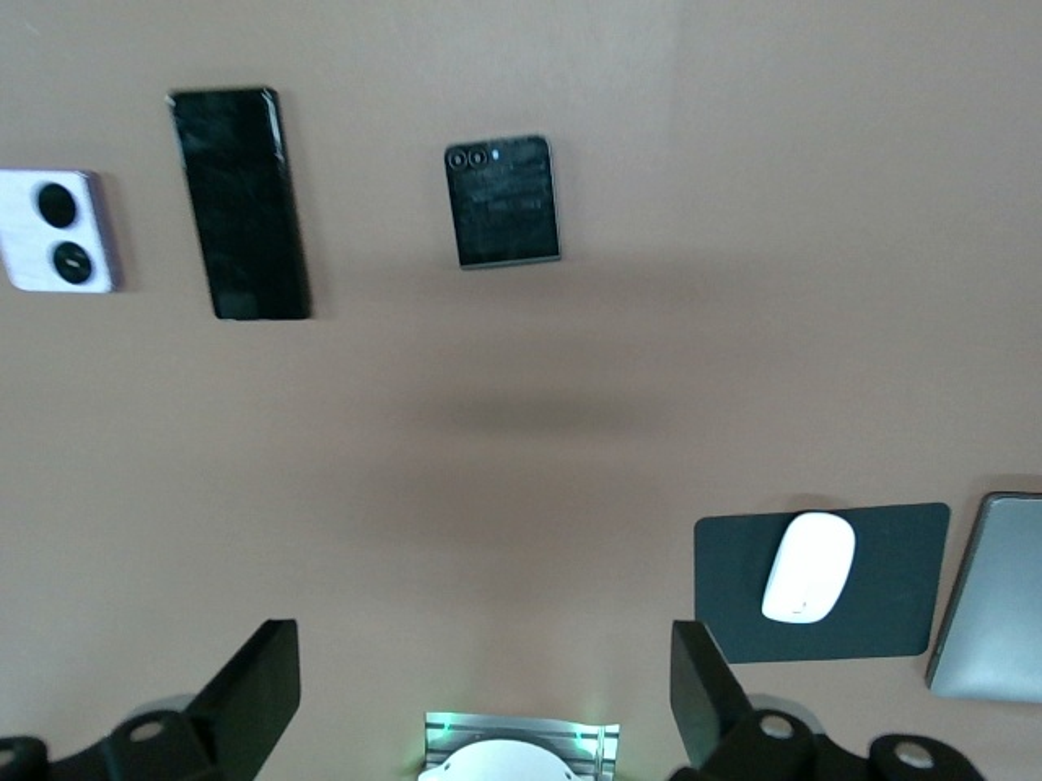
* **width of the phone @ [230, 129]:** 0.071m.
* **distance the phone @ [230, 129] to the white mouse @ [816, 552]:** 0.537m.
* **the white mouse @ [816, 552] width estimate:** 0.062m.
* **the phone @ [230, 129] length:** 0.154m.
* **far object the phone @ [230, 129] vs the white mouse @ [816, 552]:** The white mouse.
